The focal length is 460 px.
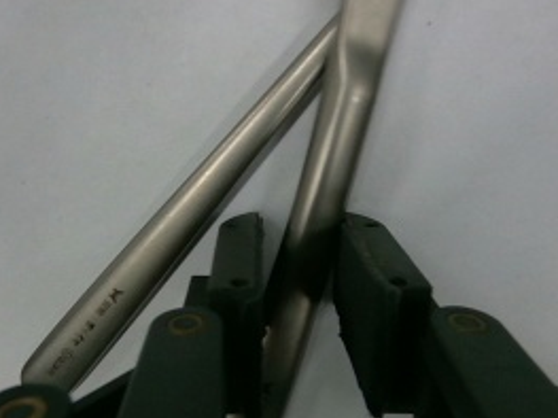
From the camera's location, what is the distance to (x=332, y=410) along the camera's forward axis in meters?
0.113

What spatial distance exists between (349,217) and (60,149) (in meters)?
0.066

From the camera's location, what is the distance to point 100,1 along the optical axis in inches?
3.80

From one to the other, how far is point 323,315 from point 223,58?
0.193 ft

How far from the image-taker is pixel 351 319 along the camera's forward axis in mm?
81

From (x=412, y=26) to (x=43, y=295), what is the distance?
0.104 meters

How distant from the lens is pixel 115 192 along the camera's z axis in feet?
0.339

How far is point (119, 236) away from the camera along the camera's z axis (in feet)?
0.344

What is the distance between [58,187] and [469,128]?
9.3 centimetres

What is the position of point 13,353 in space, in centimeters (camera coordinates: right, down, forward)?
(-6.5, 3.6, 10.9)

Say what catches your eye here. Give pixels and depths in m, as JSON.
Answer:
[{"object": "knife handle", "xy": [319, 209], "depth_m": 0.090}, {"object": "fork handle", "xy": [204, 196], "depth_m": 0.103}]

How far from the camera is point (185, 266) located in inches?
4.23

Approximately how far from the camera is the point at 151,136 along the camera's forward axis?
10.1 cm

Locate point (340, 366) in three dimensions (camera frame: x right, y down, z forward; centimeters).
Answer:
(1.5, 3.7, 10.9)

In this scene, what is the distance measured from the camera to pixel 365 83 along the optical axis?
0.099 metres

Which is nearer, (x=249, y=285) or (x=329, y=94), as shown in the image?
(x=249, y=285)
